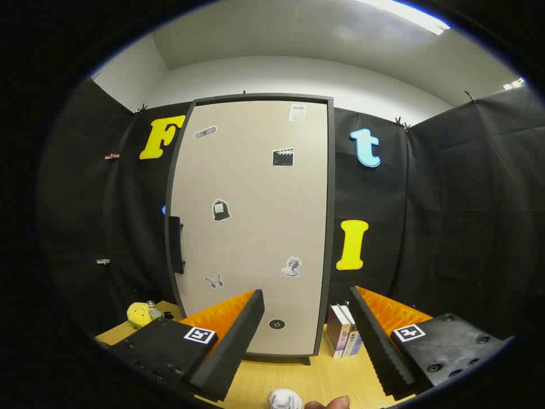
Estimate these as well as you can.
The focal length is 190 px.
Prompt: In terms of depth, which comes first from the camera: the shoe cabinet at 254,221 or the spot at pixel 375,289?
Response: Going with the shoe cabinet at 254,221.

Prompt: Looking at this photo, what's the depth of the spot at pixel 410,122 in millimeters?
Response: Its depth is about 930mm.

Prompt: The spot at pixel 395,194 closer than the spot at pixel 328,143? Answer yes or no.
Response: no

